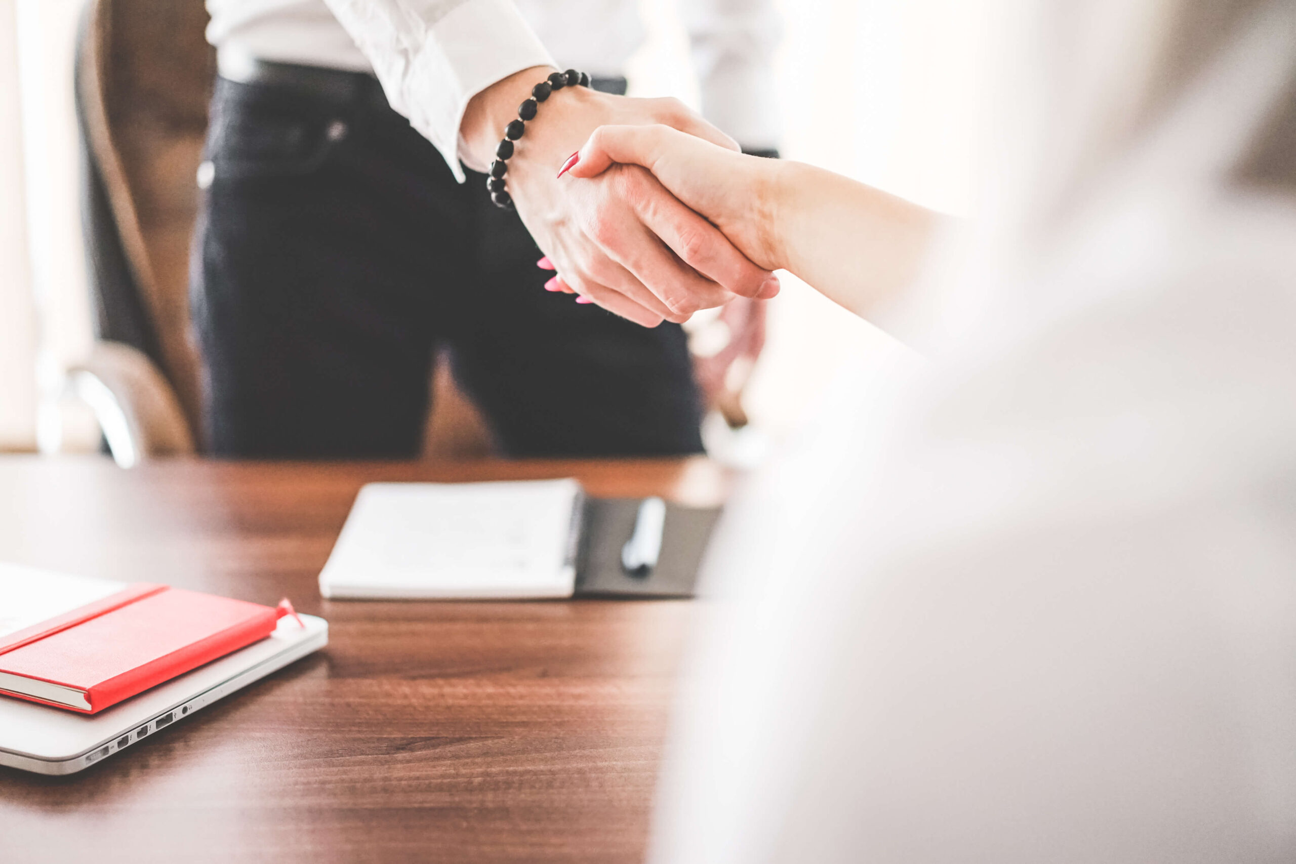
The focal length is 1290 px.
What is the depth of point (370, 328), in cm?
102.9
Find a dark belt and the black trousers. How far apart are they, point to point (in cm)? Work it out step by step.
Dark belt: pixel (340, 80), depth ~ 96.8 cm
Black trousers: pixel (397, 292), depth ~ 103.2 cm
Difference across the image ~ 15.5 cm
Depth difference = 103.2 - 96.8 = 6.4 cm
Distance = sqrt(difference across the image**2 + depth difference**2) = sqrt(15.5**2 + 6.4**2) = 16.8 cm
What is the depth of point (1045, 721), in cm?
38.4
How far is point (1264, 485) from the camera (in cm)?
38.2
